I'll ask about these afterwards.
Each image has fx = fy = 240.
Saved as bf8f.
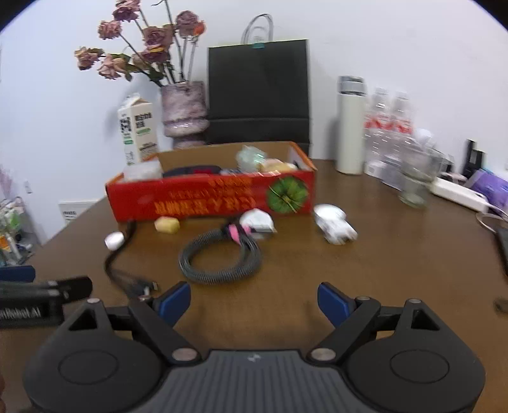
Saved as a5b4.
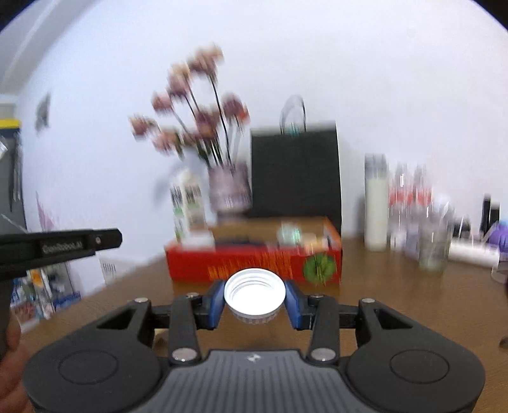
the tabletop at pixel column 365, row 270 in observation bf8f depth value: 0.23 meters
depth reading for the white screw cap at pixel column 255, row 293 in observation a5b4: 0.12 meters
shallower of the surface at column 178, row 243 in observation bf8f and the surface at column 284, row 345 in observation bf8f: the surface at column 284, row 345 in observation bf8f
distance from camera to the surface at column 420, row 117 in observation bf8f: 0.51 meters
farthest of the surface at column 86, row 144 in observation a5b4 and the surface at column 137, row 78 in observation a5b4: the surface at column 86, row 144 in observation a5b4
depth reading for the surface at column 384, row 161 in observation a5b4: 0.51 meters
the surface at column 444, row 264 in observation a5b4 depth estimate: 0.37 meters
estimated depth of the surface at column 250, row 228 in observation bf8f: 0.29 meters
